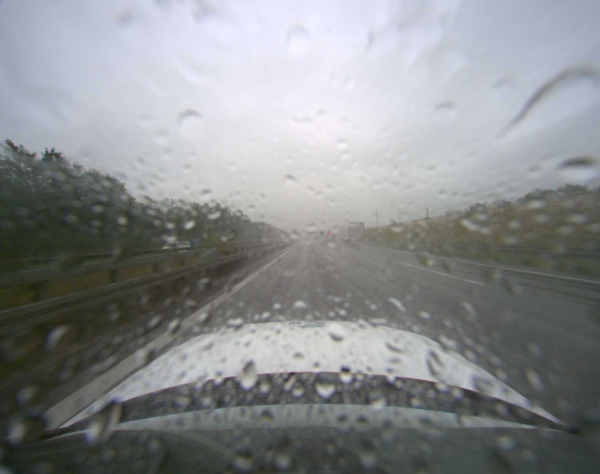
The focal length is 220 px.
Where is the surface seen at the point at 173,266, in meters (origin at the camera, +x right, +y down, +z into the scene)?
(-4.48, 1.05, 7.73)

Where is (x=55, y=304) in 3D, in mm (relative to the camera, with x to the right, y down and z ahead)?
(-3721, 1021, 3355)

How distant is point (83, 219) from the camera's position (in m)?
32.8

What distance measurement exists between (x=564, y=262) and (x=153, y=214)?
177 ft

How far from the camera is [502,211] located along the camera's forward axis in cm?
2412

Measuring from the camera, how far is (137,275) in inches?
250

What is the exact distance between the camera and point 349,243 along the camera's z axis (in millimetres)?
37236

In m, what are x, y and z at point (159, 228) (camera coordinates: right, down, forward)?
(-28.31, -1.46, 43.91)

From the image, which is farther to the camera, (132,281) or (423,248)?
(423,248)

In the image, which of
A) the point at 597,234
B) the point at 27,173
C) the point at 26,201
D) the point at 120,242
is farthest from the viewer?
the point at 120,242

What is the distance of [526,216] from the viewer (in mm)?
20195

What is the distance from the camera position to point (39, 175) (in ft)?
92.5

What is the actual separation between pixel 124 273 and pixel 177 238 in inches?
1881

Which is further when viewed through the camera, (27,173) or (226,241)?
(27,173)

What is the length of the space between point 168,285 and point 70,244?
30.8 metres

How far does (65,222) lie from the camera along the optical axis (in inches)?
1096

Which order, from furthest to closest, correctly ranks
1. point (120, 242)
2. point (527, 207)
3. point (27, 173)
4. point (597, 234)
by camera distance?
point (120, 242)
point (27, 173)
point (527, 207)
point (597, 234)

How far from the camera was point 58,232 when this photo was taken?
25798 millimetres

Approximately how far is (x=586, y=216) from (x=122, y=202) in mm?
52788

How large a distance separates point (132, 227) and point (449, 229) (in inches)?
1904

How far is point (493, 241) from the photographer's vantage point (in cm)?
1885

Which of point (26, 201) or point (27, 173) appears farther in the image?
point (27, 173)

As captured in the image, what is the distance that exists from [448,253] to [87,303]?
2252 cm
